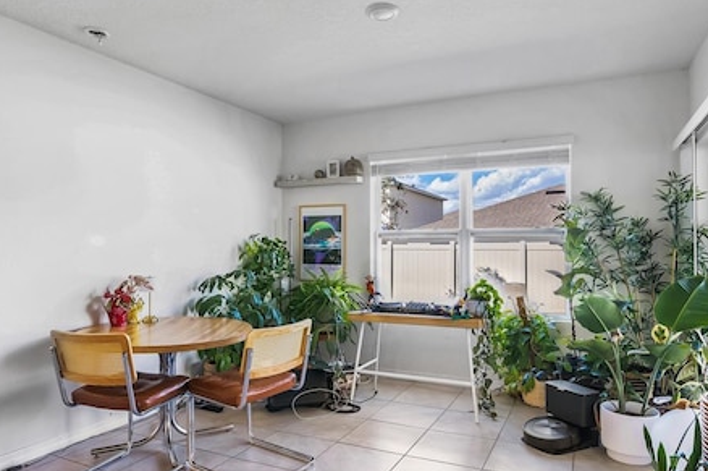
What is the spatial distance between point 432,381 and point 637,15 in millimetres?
3096

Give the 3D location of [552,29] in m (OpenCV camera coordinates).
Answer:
(1.19, -1.22, 2.88)

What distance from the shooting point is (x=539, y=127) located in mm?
3918

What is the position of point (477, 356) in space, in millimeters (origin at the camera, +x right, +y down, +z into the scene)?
(958, 938, 3651)

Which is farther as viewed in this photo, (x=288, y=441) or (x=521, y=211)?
(x=521, y=211)

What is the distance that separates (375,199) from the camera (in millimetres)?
4691

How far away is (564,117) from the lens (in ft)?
12.6

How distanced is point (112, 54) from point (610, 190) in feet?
12.2

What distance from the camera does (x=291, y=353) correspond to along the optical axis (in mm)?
2742

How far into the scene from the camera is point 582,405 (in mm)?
2861

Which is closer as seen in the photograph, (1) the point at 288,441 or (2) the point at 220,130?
(1) the point at 288,441

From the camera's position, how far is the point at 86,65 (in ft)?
10.6

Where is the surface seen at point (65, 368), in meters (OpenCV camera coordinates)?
(-1.47, 0.68, 2.48)

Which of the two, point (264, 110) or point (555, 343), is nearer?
point (555, 343)

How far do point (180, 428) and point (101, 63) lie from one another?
2501mm

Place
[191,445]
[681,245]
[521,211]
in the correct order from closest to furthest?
[191,445] → [681,245] → [521,211]

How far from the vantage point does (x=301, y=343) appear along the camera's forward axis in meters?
2.82

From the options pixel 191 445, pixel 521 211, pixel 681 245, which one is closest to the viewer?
pixel 191 445

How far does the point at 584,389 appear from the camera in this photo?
2.96 meters

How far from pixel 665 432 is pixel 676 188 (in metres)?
1.73

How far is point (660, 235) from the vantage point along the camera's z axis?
348 cm

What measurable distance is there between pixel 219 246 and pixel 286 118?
1526 millimetres

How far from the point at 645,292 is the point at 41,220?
410cm
